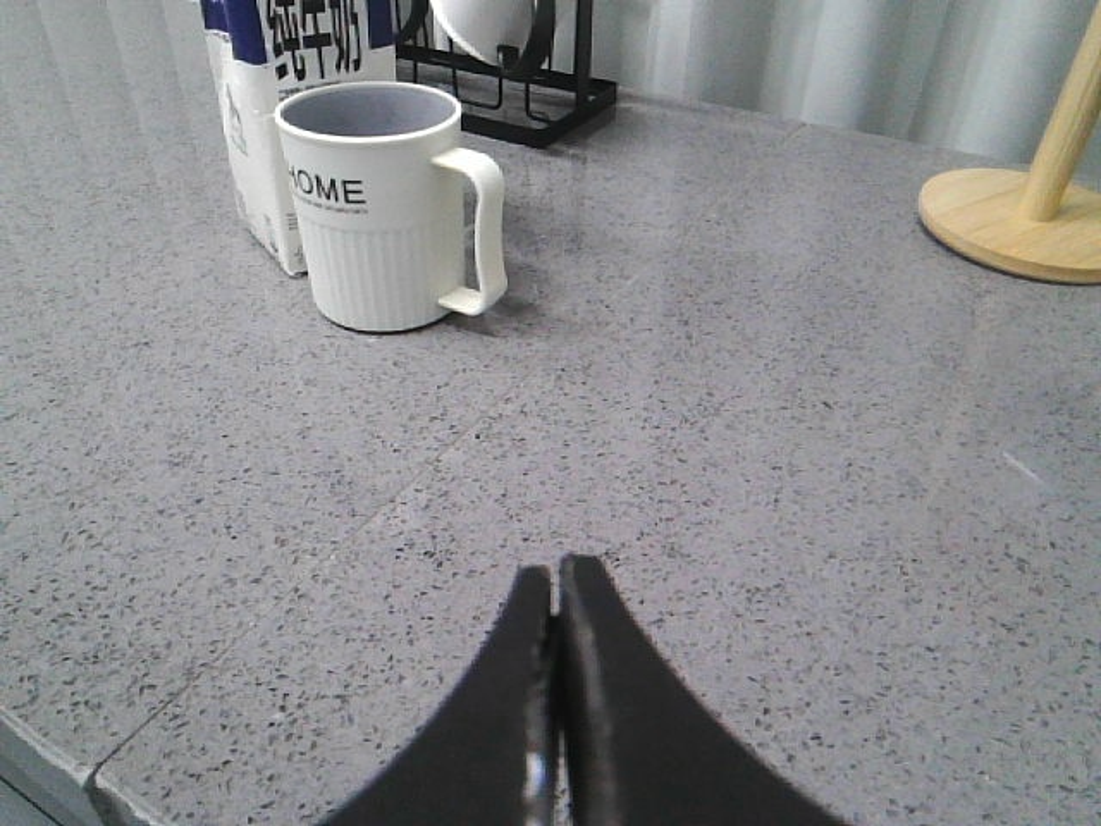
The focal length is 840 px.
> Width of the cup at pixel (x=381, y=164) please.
roughly 90 mm
